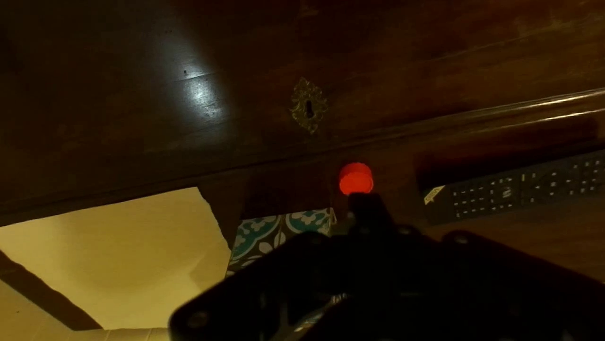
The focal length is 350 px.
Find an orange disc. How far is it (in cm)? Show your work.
Position in the image: (356, 179)
Edge pixels: (339, 180), (372, 176)
Apparent size = √((372 - 339)² + (180 - 176)²) = 33 px
Actual size ≈ 3.2 cm
Depth = focal length · actual size / apparent size = 350 · 3.2 / 33 = 33.9 cm
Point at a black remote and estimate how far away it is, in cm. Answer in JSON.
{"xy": [515, 187], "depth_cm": 30.2}
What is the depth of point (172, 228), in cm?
42.0
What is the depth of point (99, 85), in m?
0.306
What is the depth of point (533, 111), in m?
0.291
